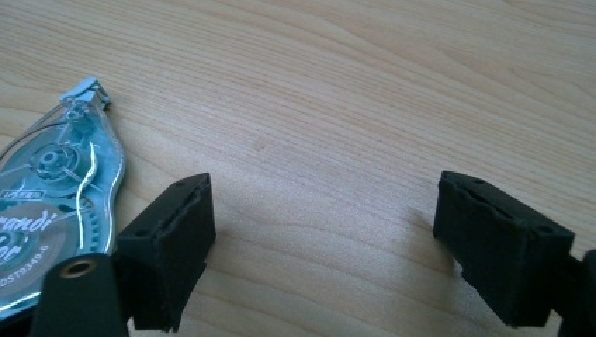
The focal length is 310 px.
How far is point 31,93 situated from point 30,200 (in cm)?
6.9

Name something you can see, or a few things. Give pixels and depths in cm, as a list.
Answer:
- dispenser (55,190): 9.9 cm

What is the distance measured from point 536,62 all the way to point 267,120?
13.3cm

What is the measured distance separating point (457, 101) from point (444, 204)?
0.07 metres

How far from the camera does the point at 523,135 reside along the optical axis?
125 mm

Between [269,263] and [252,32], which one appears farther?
[252,32]

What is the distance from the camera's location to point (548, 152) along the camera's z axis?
121mm

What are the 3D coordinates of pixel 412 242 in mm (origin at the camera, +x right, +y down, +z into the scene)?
(39, 25, 103)

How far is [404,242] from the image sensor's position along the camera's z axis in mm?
103

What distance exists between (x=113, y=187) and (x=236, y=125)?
0.05 metres

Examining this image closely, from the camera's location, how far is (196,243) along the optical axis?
3.02 inches

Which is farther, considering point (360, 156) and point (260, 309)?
point (360, 156)

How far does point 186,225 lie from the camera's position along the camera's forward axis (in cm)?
7.1

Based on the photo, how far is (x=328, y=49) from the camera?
0.15 metres

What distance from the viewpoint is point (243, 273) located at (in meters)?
0.10

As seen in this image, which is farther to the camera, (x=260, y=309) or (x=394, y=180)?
(x=394, y=180)

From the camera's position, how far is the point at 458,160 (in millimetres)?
119

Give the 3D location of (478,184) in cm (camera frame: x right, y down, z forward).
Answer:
(4.8, 0.4, 8.0)
